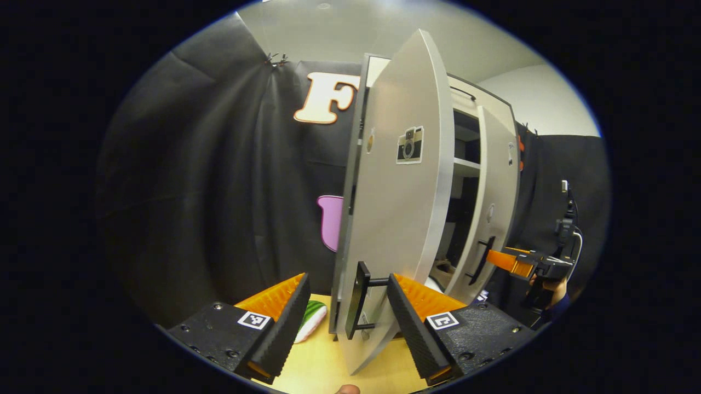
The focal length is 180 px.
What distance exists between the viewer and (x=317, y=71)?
587 mm

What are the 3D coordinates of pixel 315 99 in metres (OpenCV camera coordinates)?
(-0.145, -0.471, 0.609)

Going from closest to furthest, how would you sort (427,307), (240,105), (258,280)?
1. (427,307)
2. (240,105)
3. (258,280)

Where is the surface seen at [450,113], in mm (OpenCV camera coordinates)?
(84, -82, 113)

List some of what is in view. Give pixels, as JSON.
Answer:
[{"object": "tabletop", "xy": [323, 366]}, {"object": "black handle", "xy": [357, 297]}]

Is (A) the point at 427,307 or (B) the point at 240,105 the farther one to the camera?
(B) the point at 240,105

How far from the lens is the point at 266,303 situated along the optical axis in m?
0.084

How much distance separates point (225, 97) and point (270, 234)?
662mm

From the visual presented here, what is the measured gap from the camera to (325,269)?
71.5 cm

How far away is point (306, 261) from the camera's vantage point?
2.349ft

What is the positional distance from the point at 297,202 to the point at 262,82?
2.187 feet

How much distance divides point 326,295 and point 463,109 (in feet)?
3.406

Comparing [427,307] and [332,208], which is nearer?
[427,307]

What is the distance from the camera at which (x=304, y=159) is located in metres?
0.654

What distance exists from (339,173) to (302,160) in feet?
0.523

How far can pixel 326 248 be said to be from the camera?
696 mm

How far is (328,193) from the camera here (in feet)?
2.185

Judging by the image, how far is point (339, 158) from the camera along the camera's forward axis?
2.097ft
